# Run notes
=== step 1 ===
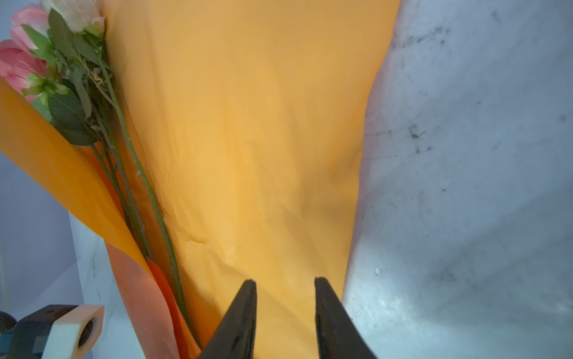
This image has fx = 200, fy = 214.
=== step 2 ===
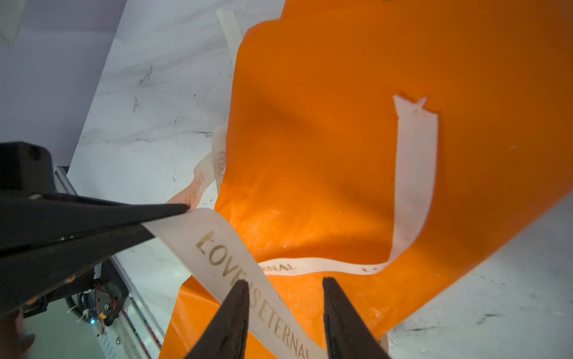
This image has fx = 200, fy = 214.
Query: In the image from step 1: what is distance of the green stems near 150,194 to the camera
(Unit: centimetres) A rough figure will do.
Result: 25 cm
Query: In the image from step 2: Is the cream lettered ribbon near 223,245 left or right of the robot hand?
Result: left
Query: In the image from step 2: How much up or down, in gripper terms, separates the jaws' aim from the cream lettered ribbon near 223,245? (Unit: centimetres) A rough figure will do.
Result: 1 cm up
